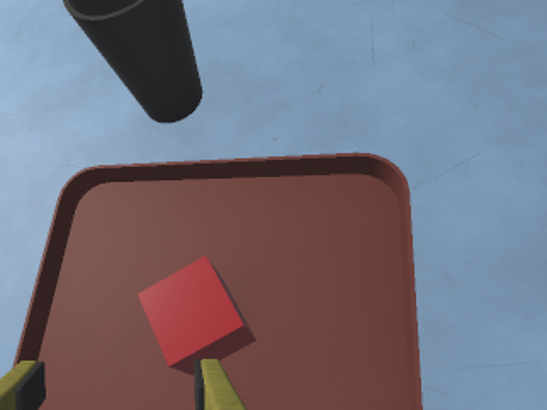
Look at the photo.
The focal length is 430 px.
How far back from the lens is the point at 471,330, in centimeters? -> 24.2 cm
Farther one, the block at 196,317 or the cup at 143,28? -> the cup
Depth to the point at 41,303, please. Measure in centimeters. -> 25.5 cm
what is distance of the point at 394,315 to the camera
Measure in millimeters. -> 245 mm
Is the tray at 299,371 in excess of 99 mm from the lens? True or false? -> true
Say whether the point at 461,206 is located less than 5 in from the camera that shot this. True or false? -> false
